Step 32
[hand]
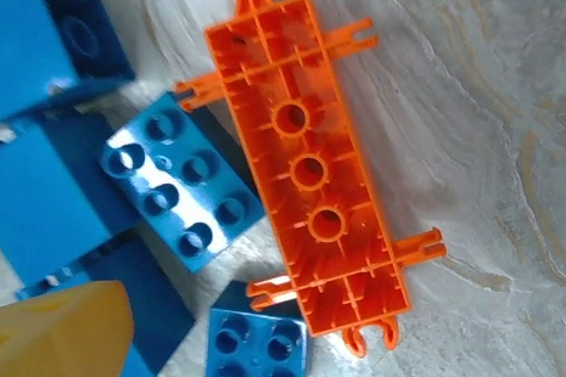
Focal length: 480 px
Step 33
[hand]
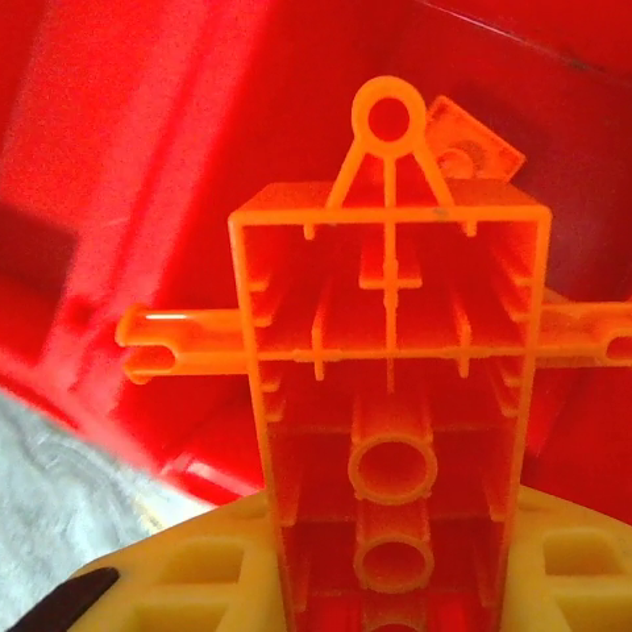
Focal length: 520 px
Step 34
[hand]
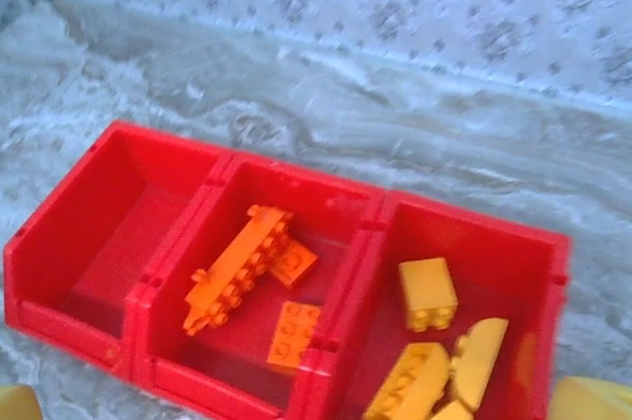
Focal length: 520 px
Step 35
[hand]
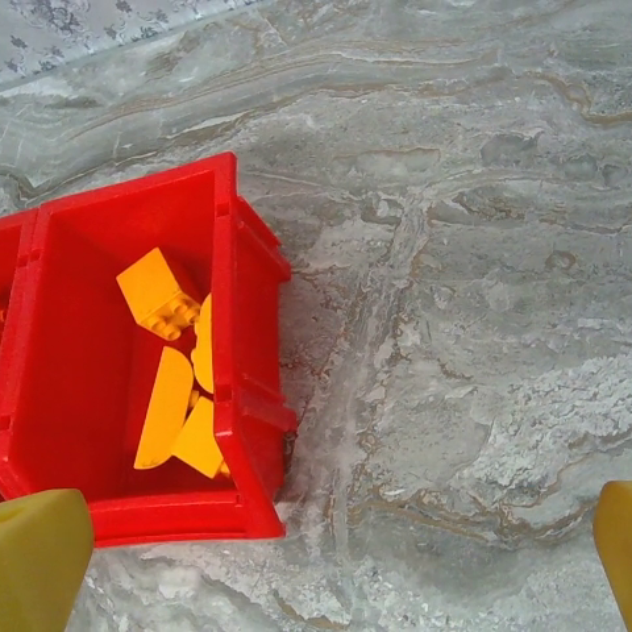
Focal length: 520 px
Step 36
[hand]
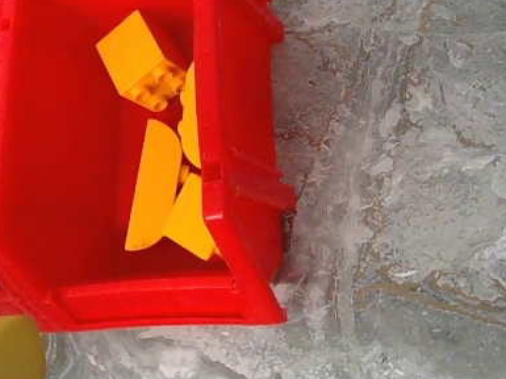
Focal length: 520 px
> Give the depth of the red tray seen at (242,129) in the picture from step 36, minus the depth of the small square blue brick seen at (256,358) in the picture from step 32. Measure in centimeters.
7.6 cm
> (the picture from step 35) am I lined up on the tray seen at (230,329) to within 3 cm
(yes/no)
no
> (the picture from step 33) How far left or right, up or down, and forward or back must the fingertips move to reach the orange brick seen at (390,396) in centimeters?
left by 0.0 cm / up by 3.4 cm / back by 1.3 cm
